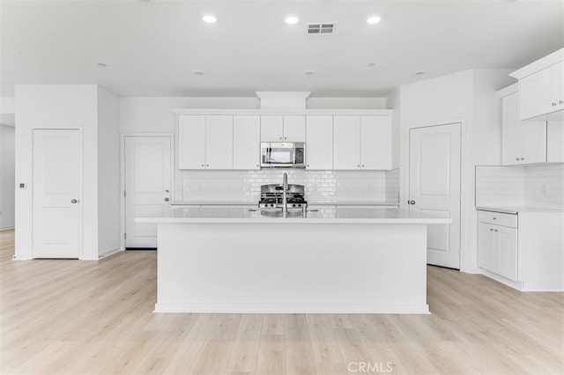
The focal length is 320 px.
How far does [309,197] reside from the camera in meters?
5.58

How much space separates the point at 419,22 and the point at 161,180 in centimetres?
455

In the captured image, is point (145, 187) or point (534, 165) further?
point (145, 187)

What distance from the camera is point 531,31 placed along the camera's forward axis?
3.18 metres

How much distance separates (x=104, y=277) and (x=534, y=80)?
5.38m

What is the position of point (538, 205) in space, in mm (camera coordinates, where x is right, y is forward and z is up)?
(3274, 4074, -230)

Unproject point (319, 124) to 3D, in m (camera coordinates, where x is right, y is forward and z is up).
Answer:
(0.62, 5.25, 1.04)

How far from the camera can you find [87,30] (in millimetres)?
3158

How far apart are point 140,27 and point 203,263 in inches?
92.6

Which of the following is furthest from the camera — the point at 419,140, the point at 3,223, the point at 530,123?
the point at 3,223

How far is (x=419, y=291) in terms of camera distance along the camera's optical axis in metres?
2.93

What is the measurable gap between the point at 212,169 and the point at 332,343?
3648 mm

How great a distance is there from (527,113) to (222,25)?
3305 millimetres

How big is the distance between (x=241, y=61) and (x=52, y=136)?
130 inches

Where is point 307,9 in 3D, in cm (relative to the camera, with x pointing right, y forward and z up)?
(22, 278, 155)

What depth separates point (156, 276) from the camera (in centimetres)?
402

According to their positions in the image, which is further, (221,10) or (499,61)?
(499,61)

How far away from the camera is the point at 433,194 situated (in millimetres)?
4602

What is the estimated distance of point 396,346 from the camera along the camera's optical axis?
2.31 metres

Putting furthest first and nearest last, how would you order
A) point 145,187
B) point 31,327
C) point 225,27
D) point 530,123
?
point 145,187 → point 530,123 → point 225,27 → point 31,327

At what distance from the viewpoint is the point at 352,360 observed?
212cm

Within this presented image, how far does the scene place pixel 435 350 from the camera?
226cm

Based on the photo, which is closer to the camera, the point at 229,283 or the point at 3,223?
the point at 229,283
